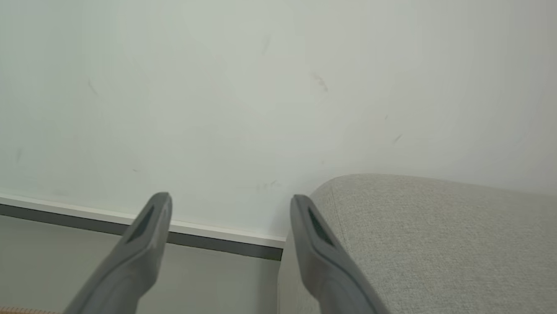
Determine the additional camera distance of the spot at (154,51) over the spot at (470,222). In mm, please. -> around 167 mm
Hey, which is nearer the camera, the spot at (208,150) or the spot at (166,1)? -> the spot at (166,1)
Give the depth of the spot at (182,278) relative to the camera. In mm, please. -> around 632 mm
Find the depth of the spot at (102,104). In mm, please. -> around 563 mm
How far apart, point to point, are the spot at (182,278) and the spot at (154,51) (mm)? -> around 468 mm
